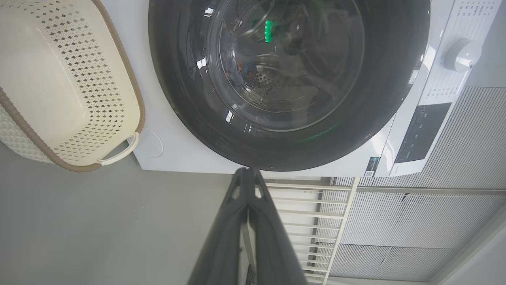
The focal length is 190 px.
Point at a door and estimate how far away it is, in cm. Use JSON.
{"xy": [185, 98], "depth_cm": 37.8}
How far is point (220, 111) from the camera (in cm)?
40.6
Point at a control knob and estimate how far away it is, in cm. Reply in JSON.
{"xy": [462, 54], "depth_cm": 30.4}
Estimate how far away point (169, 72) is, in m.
0.36
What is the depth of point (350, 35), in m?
0.33
